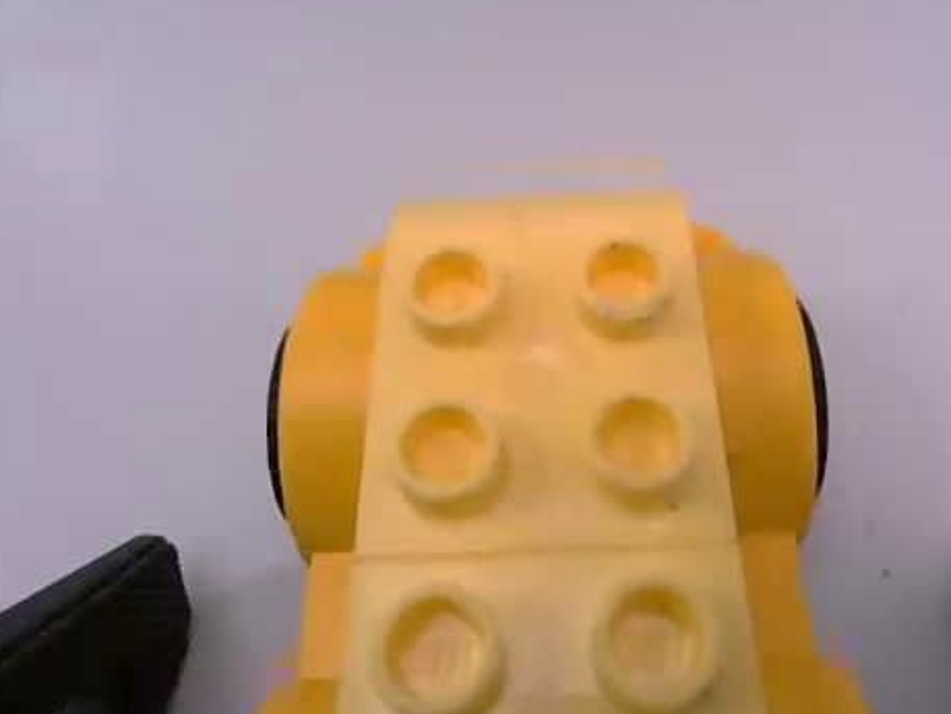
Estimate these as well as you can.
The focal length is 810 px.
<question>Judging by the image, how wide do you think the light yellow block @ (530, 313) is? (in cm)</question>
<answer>3.1 centimeters</answer>
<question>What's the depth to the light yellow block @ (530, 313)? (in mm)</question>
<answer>I'd say 78 millimeters.</answer>
